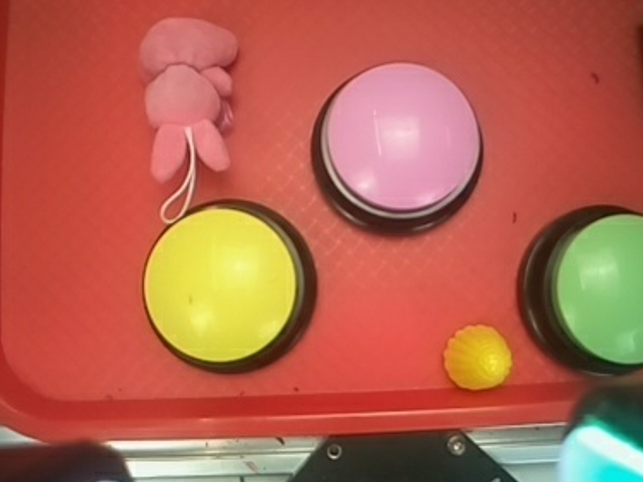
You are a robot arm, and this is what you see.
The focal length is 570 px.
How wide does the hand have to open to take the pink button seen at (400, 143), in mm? Approximately 76 millimetres
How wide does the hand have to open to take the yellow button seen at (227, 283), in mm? Approximately 71 millimetres
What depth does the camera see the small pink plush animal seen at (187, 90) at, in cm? Approximately 25.9 centimetres
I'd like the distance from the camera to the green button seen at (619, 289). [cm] Approximately 25.7 centimetres
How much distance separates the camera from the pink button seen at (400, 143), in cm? Approximately 26.4 centimetres
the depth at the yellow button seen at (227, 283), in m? Approximately 0.253 metres
